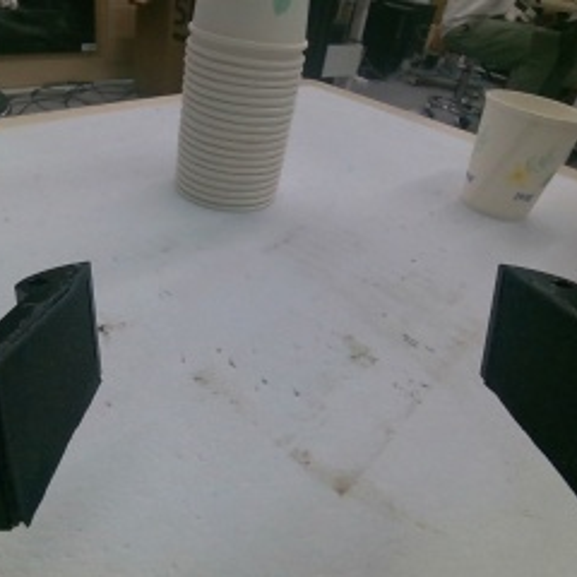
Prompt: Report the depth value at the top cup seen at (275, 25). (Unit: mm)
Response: The top cup seen at (275, 25) has a depth from the camera of 284 mm.

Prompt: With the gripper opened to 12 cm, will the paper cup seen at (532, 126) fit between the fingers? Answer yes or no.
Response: Yes.

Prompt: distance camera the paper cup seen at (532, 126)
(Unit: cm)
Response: Relative to the camera, the paper cup seen at (532, 126) sits at a depth of 35.3 cm.

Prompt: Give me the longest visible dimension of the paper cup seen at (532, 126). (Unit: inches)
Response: Measured along its longest side, the paper cup seen at (532, 126) is about 3.8 in.

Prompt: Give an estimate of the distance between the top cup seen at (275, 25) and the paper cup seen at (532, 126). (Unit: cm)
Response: The paper cup seen at (532, 126) lies at a distance from the top cup seen at (275, 25) of about 19.4 cm.

